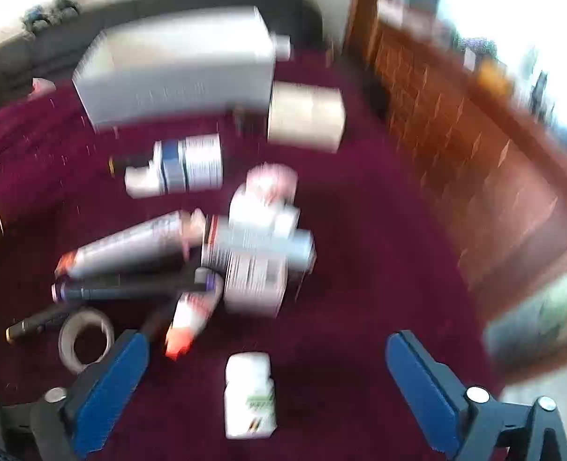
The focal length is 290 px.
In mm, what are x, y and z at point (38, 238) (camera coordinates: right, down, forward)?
(-279, 3, 242)

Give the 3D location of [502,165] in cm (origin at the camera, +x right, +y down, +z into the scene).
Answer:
(56.9, -18.0, 57.7)

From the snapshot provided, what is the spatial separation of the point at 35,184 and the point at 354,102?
1.706ft

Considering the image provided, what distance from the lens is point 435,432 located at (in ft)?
0.20

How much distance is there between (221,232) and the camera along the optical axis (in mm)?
246

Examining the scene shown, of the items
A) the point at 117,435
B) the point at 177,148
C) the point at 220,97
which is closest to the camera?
the point at 117,435

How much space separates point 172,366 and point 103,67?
494 millimetres

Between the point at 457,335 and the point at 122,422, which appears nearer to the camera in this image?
the point at 122,422

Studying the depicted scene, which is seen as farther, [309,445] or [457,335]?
[457,335]

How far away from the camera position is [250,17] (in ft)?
1.37

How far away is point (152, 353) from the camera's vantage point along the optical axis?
0.20m

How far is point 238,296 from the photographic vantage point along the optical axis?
216mm

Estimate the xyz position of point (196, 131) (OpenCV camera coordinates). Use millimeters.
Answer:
(-117, -137, 366)

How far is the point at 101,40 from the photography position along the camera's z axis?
35.2 centimetres

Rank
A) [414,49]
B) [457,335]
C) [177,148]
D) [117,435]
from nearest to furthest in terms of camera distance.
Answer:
[117,435]
[457,335]
[177,148]
[414,49]

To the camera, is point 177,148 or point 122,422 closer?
point 122,422

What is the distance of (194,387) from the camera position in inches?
7.48

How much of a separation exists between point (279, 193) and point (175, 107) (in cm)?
24.1

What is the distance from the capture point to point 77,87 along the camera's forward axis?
28.3 cm

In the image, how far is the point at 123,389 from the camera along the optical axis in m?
0.08

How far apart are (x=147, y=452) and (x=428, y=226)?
364 millimetres

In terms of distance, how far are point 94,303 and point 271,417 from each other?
7.15 inches

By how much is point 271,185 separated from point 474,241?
73.4cm
